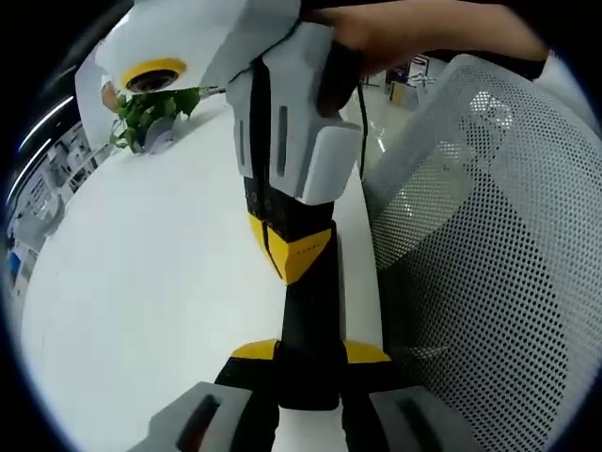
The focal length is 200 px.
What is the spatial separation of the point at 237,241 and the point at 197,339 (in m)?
0.097

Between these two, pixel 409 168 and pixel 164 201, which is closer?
pixel 409 168

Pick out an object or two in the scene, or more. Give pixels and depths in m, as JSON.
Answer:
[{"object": "remote", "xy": [310, 320], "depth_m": 0.112}]

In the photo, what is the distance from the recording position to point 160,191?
0.245 m

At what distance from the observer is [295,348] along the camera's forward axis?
0.101m

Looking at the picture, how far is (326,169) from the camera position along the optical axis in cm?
6.4

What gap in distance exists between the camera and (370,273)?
0.157 m

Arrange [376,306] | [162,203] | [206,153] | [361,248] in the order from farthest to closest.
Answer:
1. [206,153]
2. [162,203]
3. [361,248]
4. [376,306]

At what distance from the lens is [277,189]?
8.7 centimetres

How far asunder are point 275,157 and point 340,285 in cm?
10.9

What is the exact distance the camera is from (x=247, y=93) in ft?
0.239

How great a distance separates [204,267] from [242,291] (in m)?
0.047

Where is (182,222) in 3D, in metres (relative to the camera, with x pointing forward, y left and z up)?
(0.198, 0.153, 0.023)

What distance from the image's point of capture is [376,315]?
0.439 ft

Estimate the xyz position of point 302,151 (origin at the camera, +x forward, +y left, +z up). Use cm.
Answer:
(6.0, 0.3, 3.0)

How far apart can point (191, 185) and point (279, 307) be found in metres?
0.227

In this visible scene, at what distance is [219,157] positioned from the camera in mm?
295

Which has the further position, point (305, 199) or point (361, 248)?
point (361, 248)
